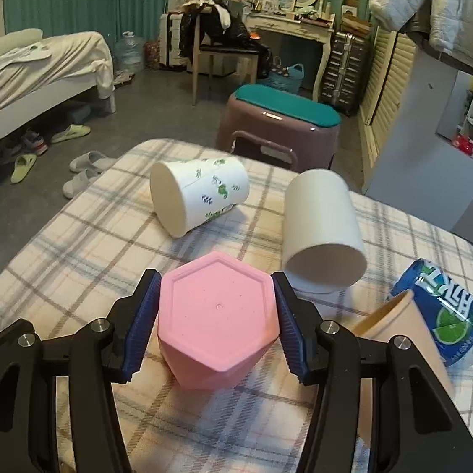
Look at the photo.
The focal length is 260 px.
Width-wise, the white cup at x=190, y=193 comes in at 5.7 cm.
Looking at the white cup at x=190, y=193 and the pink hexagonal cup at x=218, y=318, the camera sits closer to the pink hexagonal cup.
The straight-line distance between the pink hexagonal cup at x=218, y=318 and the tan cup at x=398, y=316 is 10.3 cm.
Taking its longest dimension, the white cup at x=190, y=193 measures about 9.5 cm.
